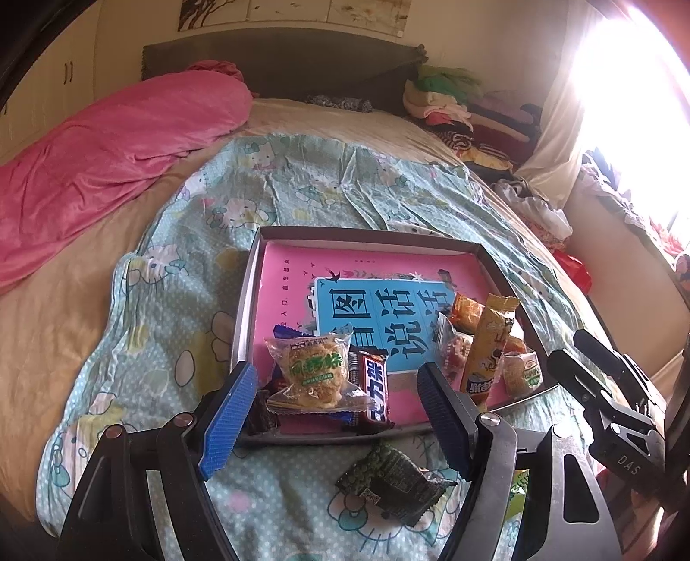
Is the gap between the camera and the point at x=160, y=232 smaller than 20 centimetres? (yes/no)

No.

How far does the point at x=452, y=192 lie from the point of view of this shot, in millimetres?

~559 millimetres.

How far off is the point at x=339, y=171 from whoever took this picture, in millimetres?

~506 millimetres.

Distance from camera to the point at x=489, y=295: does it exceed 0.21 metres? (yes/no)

No.

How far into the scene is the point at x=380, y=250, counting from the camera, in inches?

~13.0 inches.

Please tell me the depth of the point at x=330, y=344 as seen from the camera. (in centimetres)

~17.2 centimetres.

